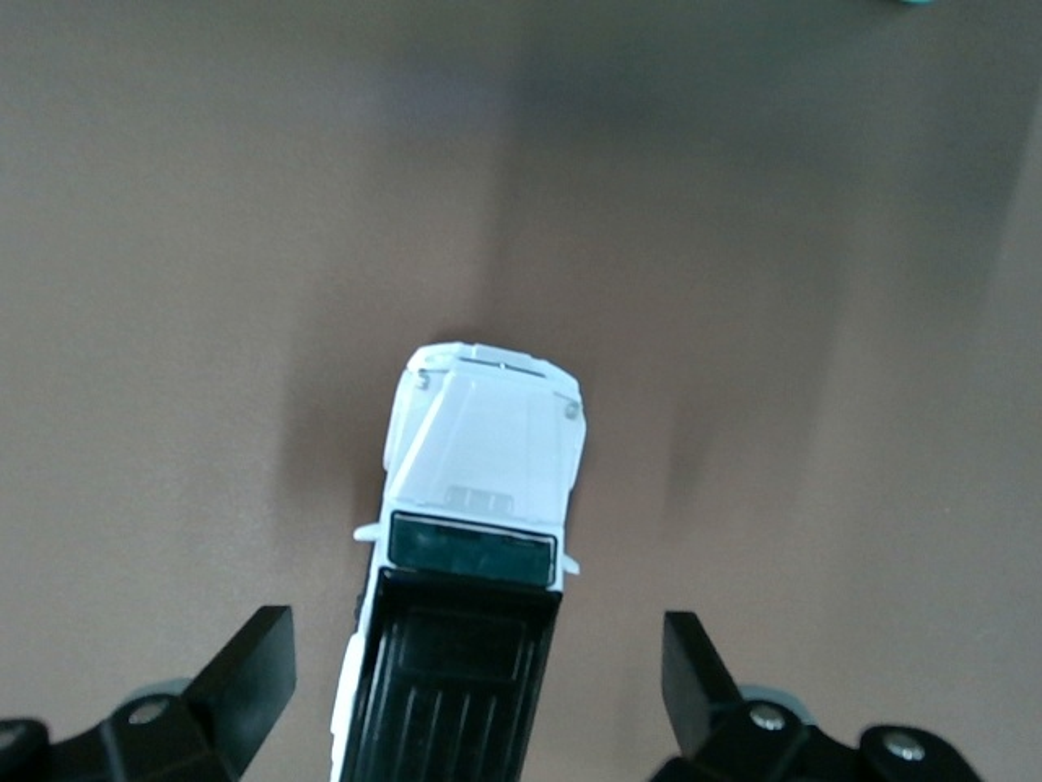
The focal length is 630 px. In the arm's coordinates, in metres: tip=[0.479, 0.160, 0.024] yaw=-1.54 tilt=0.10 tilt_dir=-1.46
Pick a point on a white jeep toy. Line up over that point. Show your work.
White jeep toy: at (472, 540)
Spot straight below the gripper: (483, 623)
Offset right in the picture ≈ -0.002 m
Offset up in the picture ≈ 0.027 m
Picture right, in the arm's axes = (cos(yaw), sin(yaw)) = (cos(-1.54), sin(-1.54)) = (0.031, -1.000)
Picture up, in the arm's axes = (-sin(yaw), cos(yaw)) = (1.000, 0.031)
Move = offset right · picture right + offset up · picture up = -0.002 · (0.031, -1.000) + 0.027 · (1.000, 0.031) = (0.027, 0.003) m
Goal = tip + move = (0.479, 0.160) + (0.027, 0.003) = (0.506, 0.163) m
Length of the move = √(0.027² + 0.003²) = 0.027 m
Lined up to begin with (within 0.02 m)? 0.027 ≥ 0.02, so no
